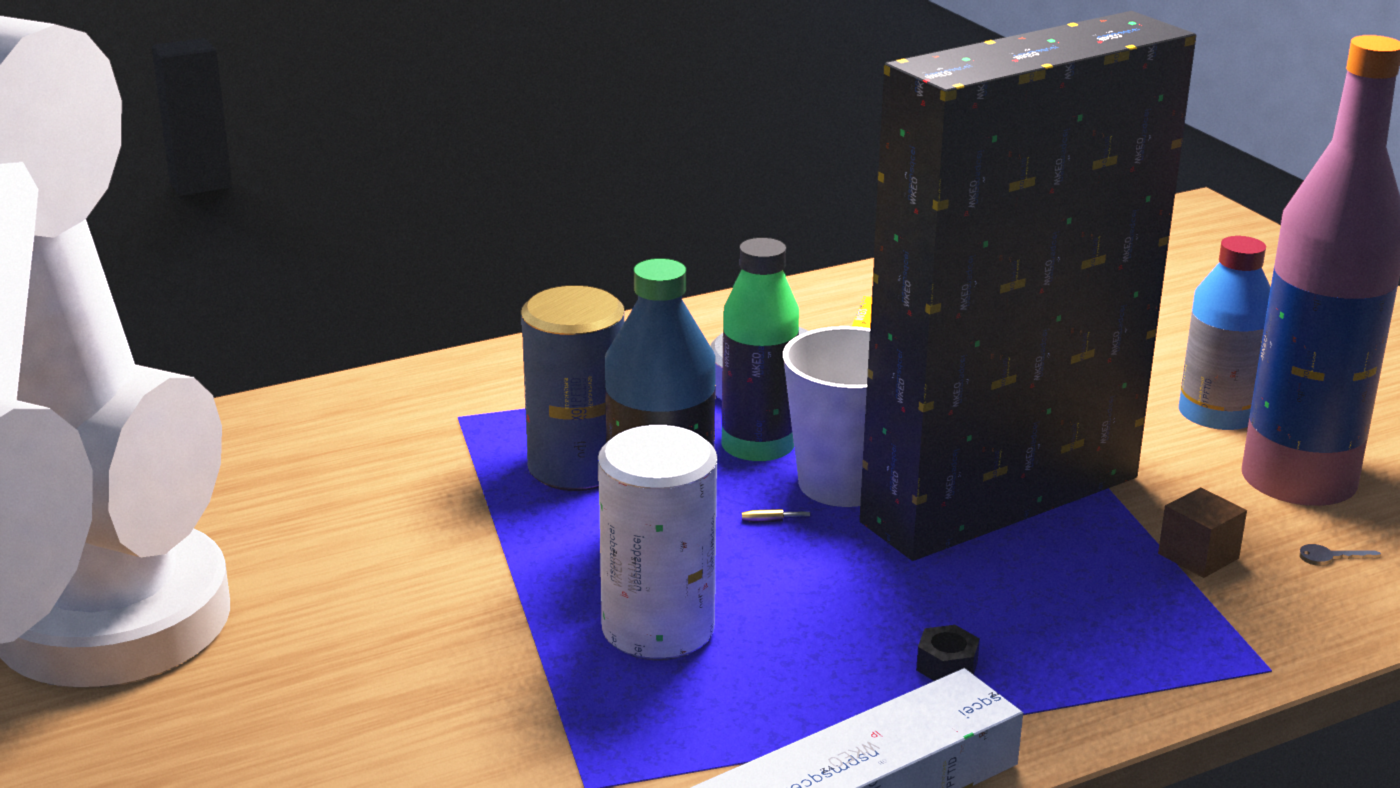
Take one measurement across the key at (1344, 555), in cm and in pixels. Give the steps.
True size ≈ 5.1 cm
Opposite edges: (1299, 555), (1380, 555)
Apparent size = 1380 - 1299 = 81 px
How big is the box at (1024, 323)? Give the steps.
True size ≈ 31.2 cm
Opposite edges: (1014, 522), (1041, 30)
Apparent size = √((1041 - 1014)² + (522 - 30)²) = 493 px
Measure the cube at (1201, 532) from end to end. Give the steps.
True size ≈ 5.3 cm
Opposite edges: (1164, 513), (1239, 551)
Apparent size = √((1239 - 1164)² + (551 - 513)²) = 84 px
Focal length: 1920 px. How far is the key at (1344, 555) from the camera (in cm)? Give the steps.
Distance = focal length · true size / apparent size = 1920 · 5.1 / 81 = 120.9 cm
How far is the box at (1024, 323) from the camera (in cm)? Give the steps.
Distance = focal length · true size / apparent size = 1920 · 31.2 / 493 = 121.5 cm
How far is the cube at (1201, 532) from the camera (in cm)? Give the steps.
Distance = focal length · true size / apparent size = 1920 · 5.3 / 84 = 121.1 cm
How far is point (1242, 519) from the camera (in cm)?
118.3
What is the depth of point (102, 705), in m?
1.06
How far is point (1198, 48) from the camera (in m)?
4.35
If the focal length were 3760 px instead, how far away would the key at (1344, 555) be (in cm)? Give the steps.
Distance = focal length · true size / apparent size = 3760 · 5.1 / 81 = 236.7 cm
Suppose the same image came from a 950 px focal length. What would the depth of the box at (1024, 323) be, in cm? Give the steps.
Distance = focal length · true size / apparent size = 950 · 31.2 / 493 = 60.1 cm
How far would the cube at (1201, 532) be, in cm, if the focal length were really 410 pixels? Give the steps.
Distance = focal length · true size / apparent size = 410 · 5.3 / 84 = 25.9 cm
